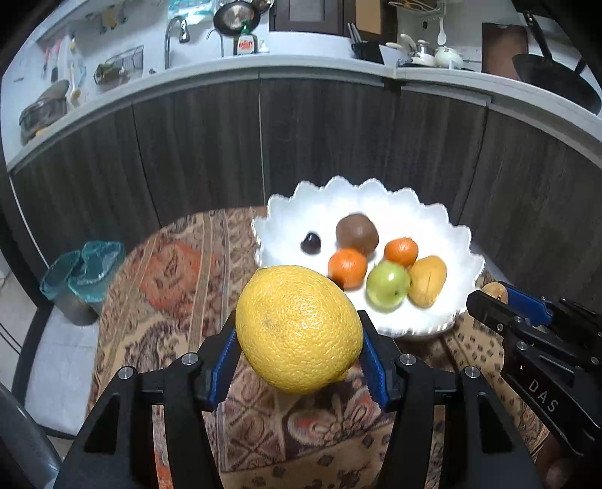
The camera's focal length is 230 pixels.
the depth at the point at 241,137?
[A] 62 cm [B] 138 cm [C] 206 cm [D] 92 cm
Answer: [A]
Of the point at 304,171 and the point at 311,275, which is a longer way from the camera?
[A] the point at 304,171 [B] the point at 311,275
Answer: [A]
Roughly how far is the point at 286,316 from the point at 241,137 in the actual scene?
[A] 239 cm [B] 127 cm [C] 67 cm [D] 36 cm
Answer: [C]
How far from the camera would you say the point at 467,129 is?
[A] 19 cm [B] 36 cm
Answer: [B]
